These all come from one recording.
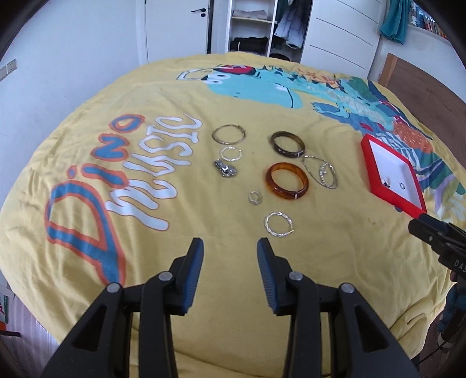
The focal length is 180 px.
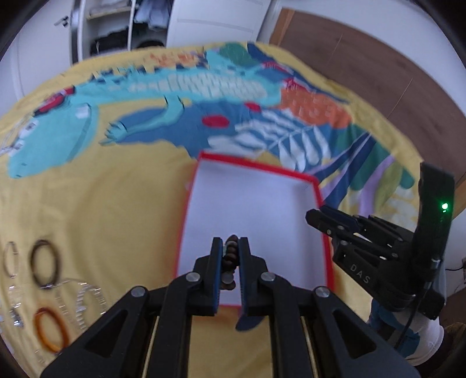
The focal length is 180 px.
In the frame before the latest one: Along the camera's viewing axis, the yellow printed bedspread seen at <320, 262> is 20.7 cm out.
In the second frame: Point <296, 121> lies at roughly 44.9 cm from the camera.
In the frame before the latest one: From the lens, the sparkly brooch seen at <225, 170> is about 29.3 cm away.
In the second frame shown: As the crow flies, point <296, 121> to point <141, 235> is 46.4 cm.
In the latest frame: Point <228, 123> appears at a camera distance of 37.9 cm.
